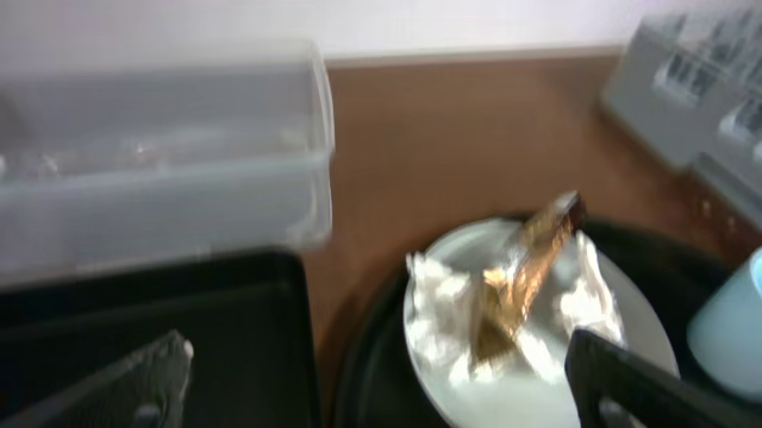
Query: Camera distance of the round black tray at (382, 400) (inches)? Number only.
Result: 10
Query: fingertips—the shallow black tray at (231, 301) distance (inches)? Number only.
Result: 10
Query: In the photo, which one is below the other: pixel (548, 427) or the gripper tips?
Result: pixel (548, 427)
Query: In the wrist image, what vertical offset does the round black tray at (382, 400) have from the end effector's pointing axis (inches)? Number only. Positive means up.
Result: -6
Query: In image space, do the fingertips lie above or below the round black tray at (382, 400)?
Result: above
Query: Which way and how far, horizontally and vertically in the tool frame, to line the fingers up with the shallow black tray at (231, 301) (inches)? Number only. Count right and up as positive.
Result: -5, -5
